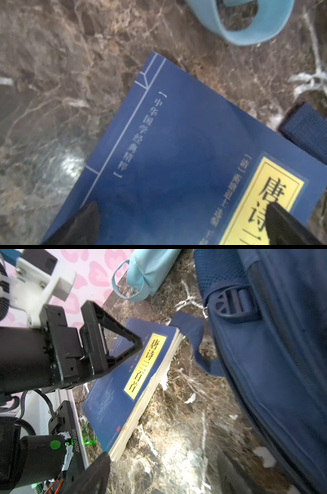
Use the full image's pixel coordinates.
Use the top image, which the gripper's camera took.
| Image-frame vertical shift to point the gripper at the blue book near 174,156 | Up. |
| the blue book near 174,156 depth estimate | 10.6 centimetres. |
